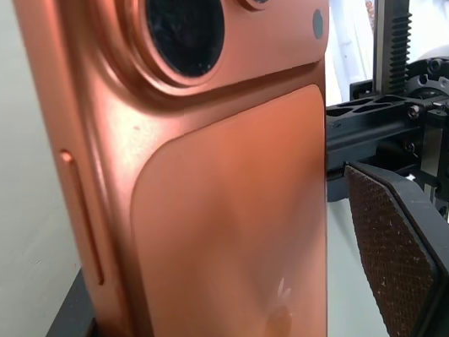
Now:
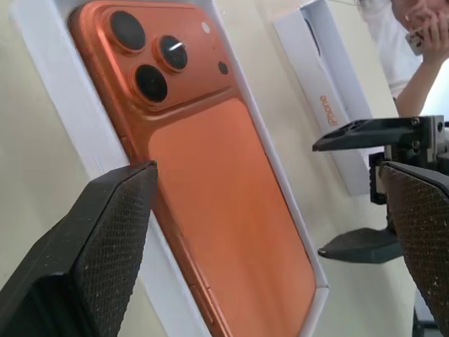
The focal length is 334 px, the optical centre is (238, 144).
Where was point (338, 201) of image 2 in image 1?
hidden
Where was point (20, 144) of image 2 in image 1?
out of view
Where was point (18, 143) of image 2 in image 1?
out of view
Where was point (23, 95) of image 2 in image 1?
out of view
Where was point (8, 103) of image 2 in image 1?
out of view
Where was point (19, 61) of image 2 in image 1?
out of view
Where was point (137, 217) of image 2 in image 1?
on the gripper
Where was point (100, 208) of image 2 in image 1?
on the gripper
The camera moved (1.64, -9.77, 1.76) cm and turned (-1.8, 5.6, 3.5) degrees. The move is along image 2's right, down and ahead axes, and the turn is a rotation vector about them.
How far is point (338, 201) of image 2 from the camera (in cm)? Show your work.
Same point in image 1: hidden, so can't triangulate
Estimated depth ~ 33.2 cm
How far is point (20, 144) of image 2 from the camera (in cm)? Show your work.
Same point in image 1: out of view, so can't triangulate
Estimated depth ~ 10.8 cm
